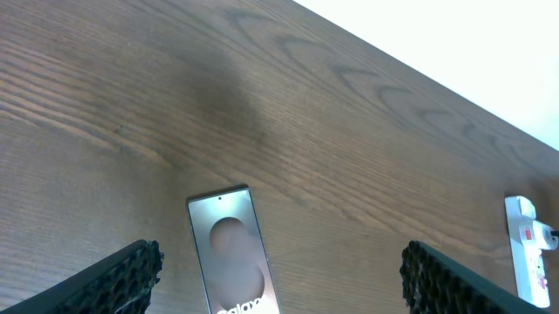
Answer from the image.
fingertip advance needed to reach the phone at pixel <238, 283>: 15 centimeters
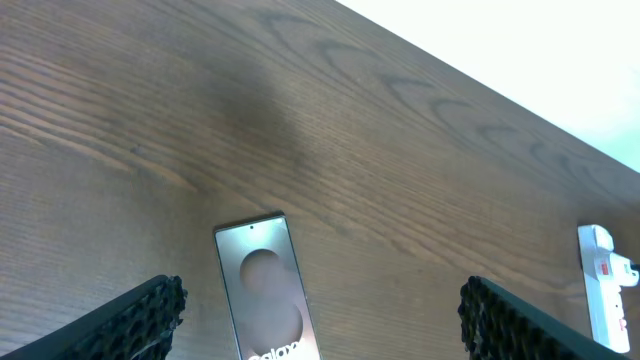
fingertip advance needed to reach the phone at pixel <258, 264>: 18 centimeters
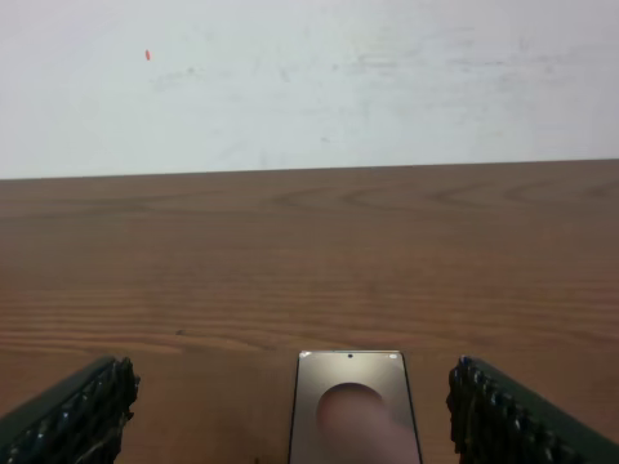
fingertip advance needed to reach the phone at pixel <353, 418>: 11 centimeters
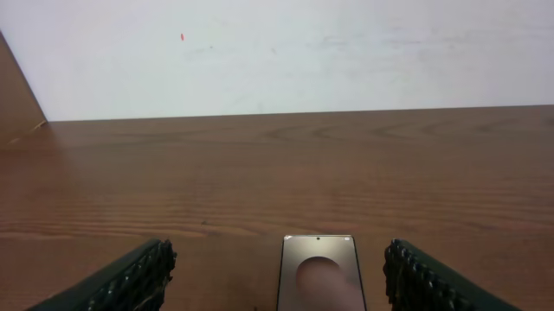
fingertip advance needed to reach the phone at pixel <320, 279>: 11 centimeters
